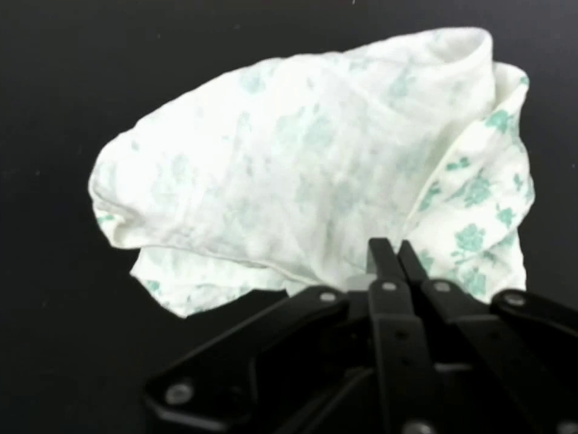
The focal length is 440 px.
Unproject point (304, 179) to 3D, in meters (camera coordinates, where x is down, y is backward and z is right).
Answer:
(-0.016, -0.187, 0.007)

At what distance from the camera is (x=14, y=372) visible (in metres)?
0.308

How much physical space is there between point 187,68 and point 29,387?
9.75 inches

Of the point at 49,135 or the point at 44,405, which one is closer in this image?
the point at 49,135

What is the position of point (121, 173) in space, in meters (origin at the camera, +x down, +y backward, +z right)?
(-0.019, -0.202, -0.075)

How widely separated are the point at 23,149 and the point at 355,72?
0.180 metres

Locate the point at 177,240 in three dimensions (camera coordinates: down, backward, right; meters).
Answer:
(0.010, -0.200, -0.050)

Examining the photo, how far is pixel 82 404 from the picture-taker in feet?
1.032

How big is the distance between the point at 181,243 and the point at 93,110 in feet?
0.288

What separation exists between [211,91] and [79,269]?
144 mm

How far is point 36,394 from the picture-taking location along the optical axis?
31.4 cm

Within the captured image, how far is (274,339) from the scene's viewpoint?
0.101 metres

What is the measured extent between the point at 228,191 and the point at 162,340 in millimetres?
139

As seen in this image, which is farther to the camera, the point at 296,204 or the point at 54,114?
the point at 54,114

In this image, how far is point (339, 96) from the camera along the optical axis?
180 mm

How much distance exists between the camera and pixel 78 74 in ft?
0.728

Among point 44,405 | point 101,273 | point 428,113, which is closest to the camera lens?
point 428,113

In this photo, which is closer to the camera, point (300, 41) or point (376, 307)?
point (376, 307)

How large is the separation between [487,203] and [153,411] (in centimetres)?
13.5

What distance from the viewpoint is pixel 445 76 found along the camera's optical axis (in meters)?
0.166

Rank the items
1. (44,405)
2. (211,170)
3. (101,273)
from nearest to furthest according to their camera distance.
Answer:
1. (211,170)
2. (101,273)
3. (44,405)

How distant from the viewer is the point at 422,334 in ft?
0.316

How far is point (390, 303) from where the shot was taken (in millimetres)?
116
